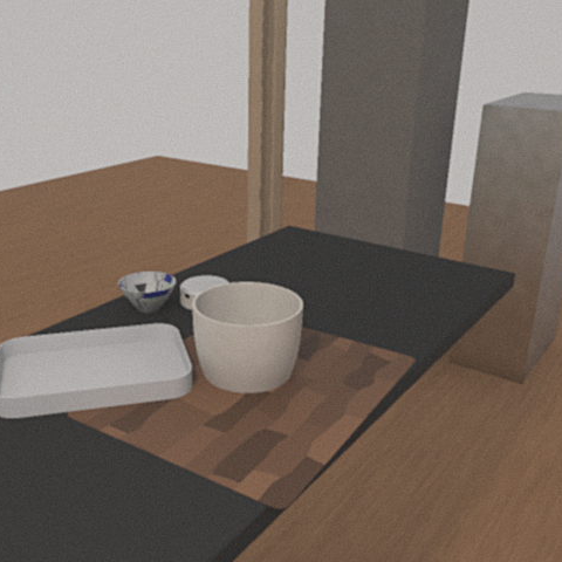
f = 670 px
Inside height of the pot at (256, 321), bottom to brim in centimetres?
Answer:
9.8 cm
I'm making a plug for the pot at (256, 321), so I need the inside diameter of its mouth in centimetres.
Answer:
13.8 cm
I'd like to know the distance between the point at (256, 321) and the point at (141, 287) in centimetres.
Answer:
25.5 cm
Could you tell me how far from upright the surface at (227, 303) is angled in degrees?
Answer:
2°
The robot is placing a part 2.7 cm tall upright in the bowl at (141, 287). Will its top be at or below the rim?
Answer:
yes
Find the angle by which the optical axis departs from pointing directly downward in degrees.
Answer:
68°
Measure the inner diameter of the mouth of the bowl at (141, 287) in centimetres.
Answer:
8.9 cm
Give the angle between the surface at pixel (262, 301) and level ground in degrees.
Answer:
88°
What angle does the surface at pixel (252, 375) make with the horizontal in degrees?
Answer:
79°
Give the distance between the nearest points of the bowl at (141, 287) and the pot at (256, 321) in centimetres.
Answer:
14.3 cm
